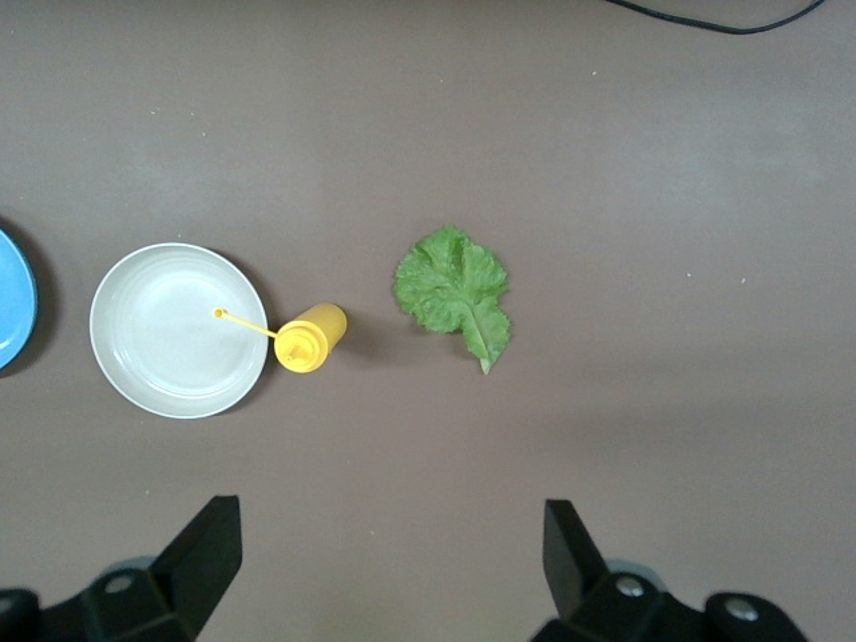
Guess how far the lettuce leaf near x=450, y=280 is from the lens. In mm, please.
574 mm

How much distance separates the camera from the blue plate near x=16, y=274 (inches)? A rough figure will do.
22 in

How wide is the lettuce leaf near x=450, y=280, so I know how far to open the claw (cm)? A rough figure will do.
14 cm

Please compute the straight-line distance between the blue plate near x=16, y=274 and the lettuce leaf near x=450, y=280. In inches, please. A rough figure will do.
19 in

